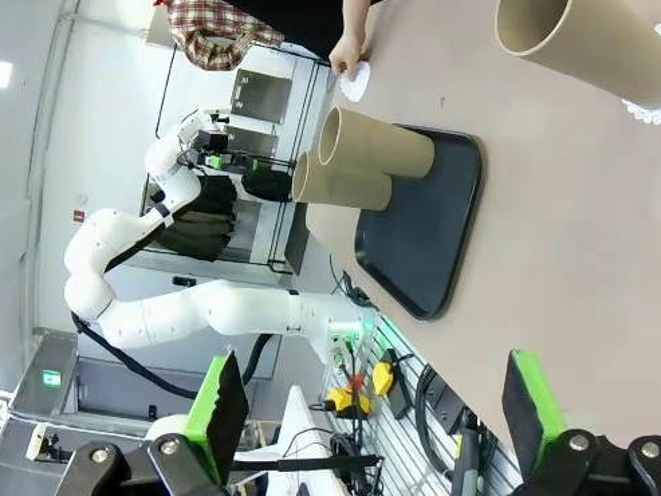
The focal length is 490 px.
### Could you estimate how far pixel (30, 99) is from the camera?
334.3cm

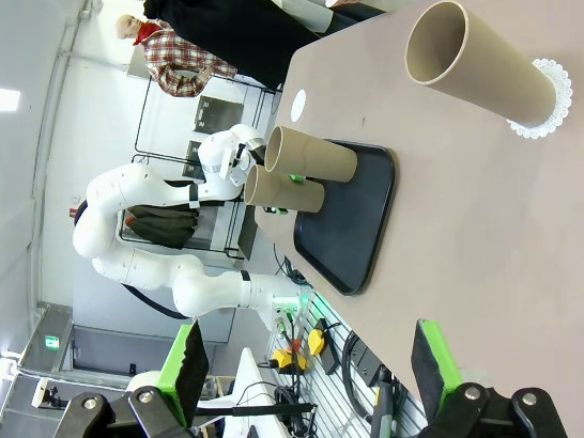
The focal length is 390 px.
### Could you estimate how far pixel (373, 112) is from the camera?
69.4cm

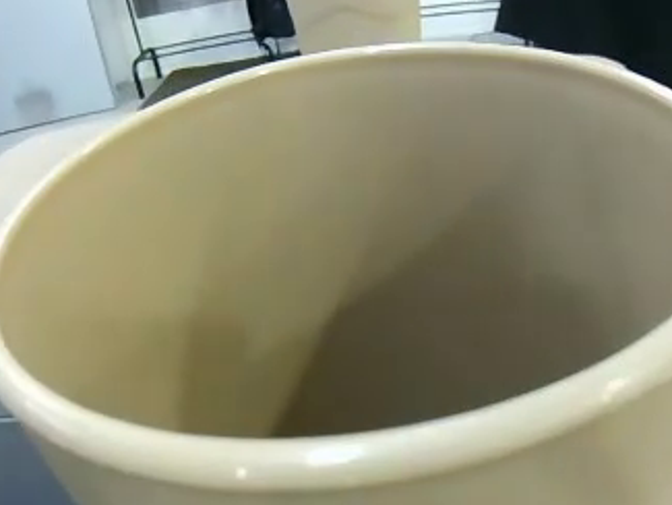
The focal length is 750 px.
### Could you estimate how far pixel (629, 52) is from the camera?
130.0cm

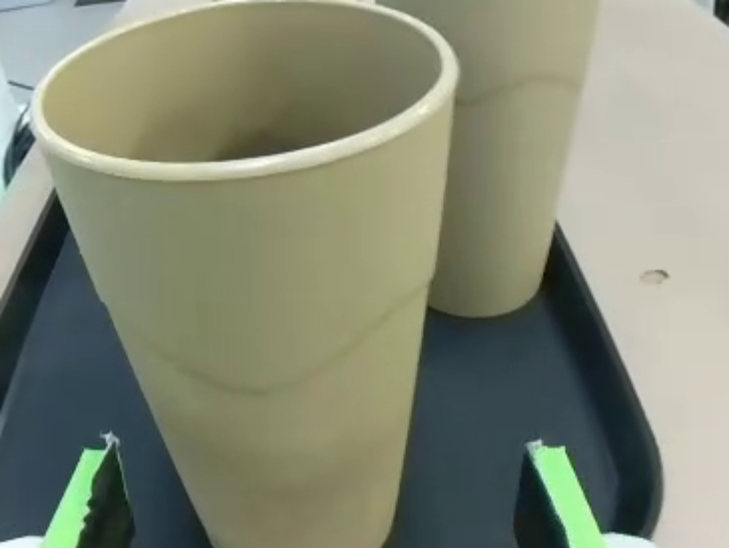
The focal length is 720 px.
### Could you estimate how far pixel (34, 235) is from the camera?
34.4cm

